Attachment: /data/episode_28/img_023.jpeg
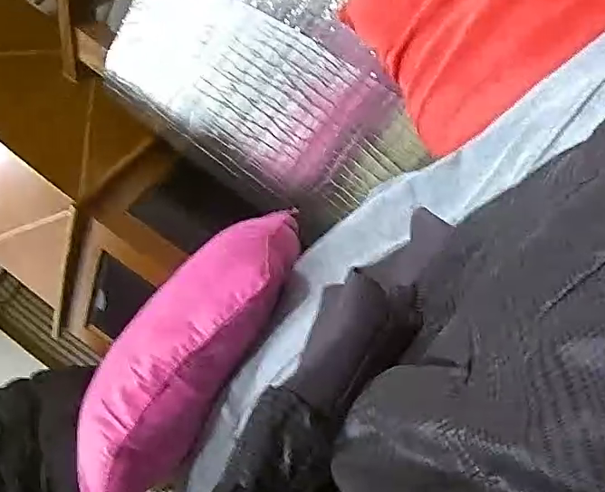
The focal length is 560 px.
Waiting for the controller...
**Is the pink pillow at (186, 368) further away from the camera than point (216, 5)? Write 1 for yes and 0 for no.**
0

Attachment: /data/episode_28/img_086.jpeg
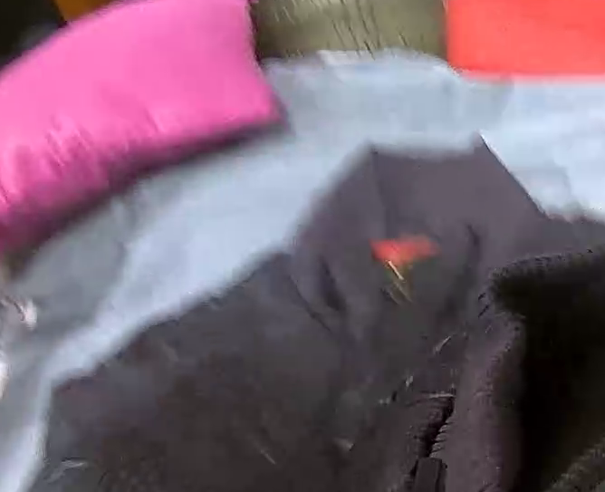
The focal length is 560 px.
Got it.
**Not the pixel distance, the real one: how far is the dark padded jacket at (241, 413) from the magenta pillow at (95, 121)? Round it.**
Approximately 26cm.

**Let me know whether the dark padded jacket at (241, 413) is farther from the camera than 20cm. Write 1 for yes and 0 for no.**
1

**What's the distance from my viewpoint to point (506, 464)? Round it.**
Approximately 8cm.

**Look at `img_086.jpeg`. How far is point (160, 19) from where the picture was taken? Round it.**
Approximately 47cm.

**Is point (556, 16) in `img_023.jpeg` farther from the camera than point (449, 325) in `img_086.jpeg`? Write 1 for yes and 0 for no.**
1

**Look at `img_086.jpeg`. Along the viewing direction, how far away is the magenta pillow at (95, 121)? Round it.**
Approximately 42cm.

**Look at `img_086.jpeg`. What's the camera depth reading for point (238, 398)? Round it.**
Approximately 30cm.

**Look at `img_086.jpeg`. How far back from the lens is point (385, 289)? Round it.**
Approximately 32cm.

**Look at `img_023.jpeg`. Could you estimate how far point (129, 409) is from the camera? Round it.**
Approximately 54cm.

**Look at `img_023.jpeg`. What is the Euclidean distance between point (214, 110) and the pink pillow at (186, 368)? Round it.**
Approximately 53cm.

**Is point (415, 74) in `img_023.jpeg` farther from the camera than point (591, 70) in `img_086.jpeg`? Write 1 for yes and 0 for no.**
1

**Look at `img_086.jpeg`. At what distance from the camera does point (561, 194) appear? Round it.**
Approximately 35cm.

